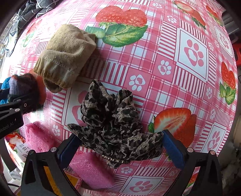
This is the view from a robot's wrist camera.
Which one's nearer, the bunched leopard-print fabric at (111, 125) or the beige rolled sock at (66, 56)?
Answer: beige rolled sock
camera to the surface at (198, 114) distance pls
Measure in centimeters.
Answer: 10.4
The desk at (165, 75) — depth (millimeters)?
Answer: 100
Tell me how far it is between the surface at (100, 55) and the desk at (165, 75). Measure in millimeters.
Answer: 83
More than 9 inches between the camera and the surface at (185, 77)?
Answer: No.
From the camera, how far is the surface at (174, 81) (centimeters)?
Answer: 10.0
